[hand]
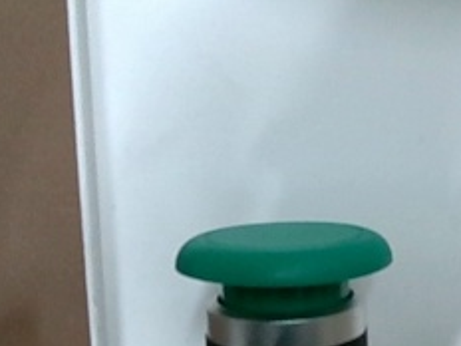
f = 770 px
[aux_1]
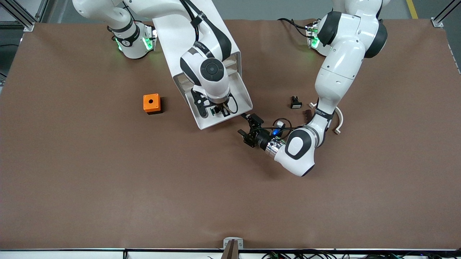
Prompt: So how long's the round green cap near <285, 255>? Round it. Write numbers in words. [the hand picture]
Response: Three centimetres.

